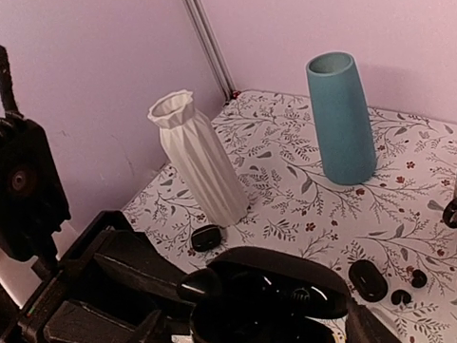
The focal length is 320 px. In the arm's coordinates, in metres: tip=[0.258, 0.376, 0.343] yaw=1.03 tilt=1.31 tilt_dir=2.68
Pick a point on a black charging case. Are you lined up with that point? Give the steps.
Black charging case: pixel (256, 295)
Where the gripper would land if it went straight down: (267, 334)
Gap right in the picture ~ -0.003 m
Gap up in the picture ~ 0.015 m
Picture right, in the arm's axes = (cos(yaw), sin(yaw)) = (cos(1.03), sin(1.03)) = (0.515, 0.857)
Picture up, in the arm's axes = (-sin(yaw), cos(yaw)) = (-0.857, 0.515)
Move = gap right * picture right + gap up * picture up = -0.003 * (0.515, 0.857) + 0.015 * (-0.857, 0.515) = (-0.014, 0.005) m
New position = tip + move = (0.258, 0.376) + (-0.014, 0.005) = (0.244, 0.381) m
Distance to move = sqrt((-0.014)**2 + 0.005**2) = 0.015 m
Lined up (within 0.02 m)? 0.015 < 0.02, so yes
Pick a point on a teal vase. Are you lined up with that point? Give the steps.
Teal vase: pixel (340, 112)
Where the gripper would land if it went straight down: (267, 334)
Gap right in the picture ~ 0.076 m
Gap up in the picture ~ 0.346 m
Picture right, in the arm's axes = (cos(yaw), sin(yaw)) = (cos(1.03), sin(1.03)) = (0.515, 0.857)
Picture up, in the arm's axes = (-sin(yaw), cos(yaw)) = (-0.857, 0.515)
Move = gap right * picture right + gap up * picture up = 0.076 * (0.515, 0.857) + 0.346 * (-0.857, 0.515) = (-0.257, 0.243) m
New position = tip + move = (0.258, 0.376) + (-0.257, 0.243) = (0.001, 0.619) m
Distance to move = sqrt((-0.257)**2 + 0.243**2) = 0.354 m
Lined up (within 0.02 m)? 0.354 >= 0.02, so no
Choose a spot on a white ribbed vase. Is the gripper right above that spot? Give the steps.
White ribbed vase: pixel (194, 150)
Where the gripper would land if it went straight down: (267, 334)
Gap right in the picture ~ -0.135 m
Gap up in the picture ~ 0.313 m
Picture right, in the arm's axes = (cos(yaw), sin(yaw)) = (cos(1.03), sin(1.03)) = (0.515, 0.857)
Picture up, in the arm's axes = (-sin(yaw), cos(yaw)) = (-0.857, 0.515)
Move = gap right * picture right + gap up * picture up = -0.135 * (0.515, 0.857) + 0.313 * (-0.857, 0.515) = (-0.338, 0.045) m
New position = tip + move = (0.258, 0.376) + (-0.338, 0.045) = (-0.080, 0.421) m
Distance to move = sqrt((-0.338)**2 + 0.045**2) = 0.341 m
Lined up (within 0.02 m)? 0.341 >= 0.02, so no
